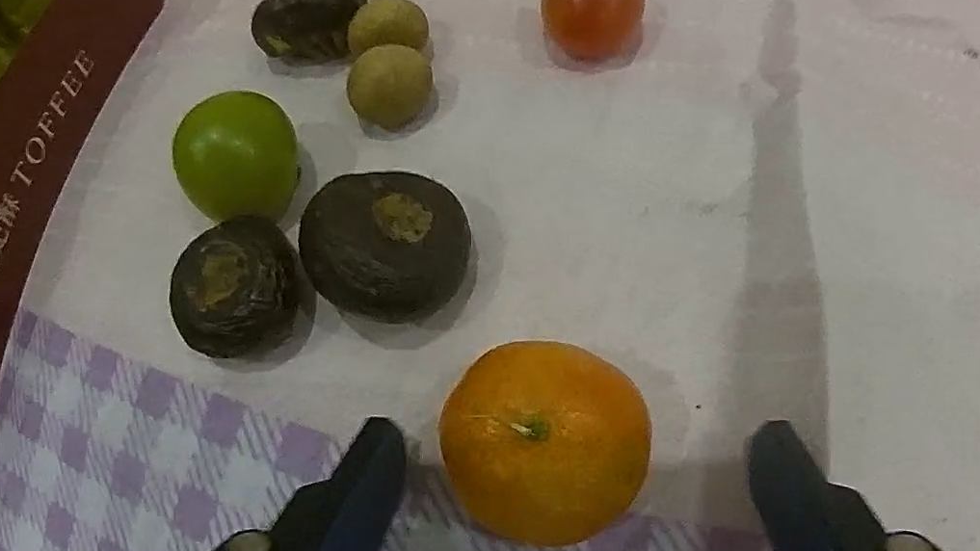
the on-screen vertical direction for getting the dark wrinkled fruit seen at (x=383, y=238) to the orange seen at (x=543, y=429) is down
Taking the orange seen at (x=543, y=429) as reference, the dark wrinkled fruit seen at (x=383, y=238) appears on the left side in the photo.
